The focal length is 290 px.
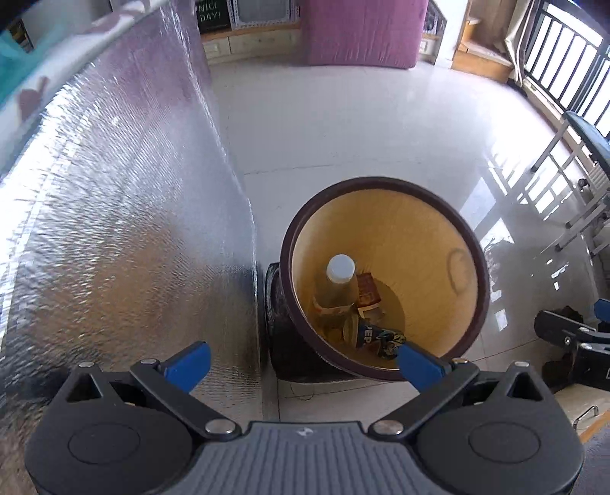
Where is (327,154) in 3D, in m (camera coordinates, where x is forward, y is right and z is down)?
(1.057, 0.088, -0.486)

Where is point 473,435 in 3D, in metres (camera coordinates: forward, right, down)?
(0.054, 0.042, 0.040)

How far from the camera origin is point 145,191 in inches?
7.04

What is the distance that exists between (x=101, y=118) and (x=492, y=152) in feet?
5.15

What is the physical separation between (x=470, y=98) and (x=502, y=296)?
139.1cm

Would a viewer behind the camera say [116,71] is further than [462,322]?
No

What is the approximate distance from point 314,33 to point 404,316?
161.0cm

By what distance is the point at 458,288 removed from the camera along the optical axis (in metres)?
0.34

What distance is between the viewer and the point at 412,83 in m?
1.36

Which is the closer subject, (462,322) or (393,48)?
(462,322)

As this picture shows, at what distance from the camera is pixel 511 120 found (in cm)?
129.6

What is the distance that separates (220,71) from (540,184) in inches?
78.31

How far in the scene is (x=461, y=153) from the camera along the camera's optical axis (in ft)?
3.60

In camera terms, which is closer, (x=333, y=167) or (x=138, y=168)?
(x=138, y=168)

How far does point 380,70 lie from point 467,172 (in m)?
0.95

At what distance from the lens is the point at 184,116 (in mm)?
241

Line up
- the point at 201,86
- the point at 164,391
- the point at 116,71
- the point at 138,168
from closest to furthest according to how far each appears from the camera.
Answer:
the point at 164,391, the point at 116,71, the point at 138,168, the point at 201,86

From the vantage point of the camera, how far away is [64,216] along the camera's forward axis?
95mm

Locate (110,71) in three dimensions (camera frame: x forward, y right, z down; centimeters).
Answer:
(11.1, -12.4, -13.0)

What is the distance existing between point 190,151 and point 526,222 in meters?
1.29

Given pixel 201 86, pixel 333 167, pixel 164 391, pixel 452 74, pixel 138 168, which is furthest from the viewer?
pixel 452 74

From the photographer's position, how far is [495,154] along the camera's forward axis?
1.12m

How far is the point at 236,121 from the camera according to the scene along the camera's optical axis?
1.16 m
